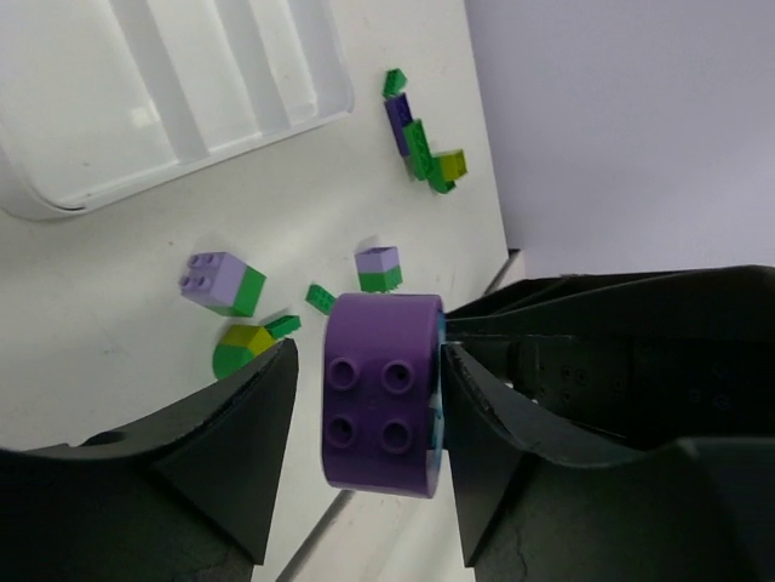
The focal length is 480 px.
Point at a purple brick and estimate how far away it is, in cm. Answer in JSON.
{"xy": [211, 284], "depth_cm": 30.1}
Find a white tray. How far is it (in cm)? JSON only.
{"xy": [127, 96], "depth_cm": 27.9}
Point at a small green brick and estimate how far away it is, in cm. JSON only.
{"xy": [283, 326], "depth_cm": 37.4}
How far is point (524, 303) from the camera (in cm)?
19.4
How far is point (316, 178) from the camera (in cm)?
42.6
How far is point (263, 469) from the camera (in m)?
0.11
